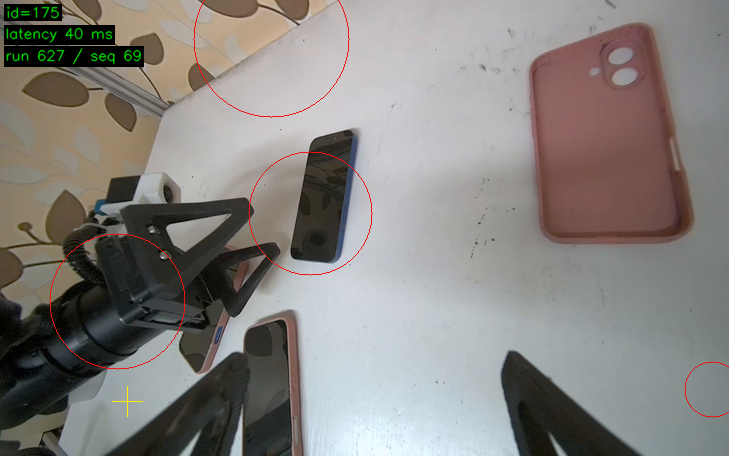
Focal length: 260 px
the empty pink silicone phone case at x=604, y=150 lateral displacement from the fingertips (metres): right 0.163
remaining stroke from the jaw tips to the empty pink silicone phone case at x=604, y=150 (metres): 0.117
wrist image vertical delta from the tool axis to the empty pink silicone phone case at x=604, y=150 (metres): up 0.049
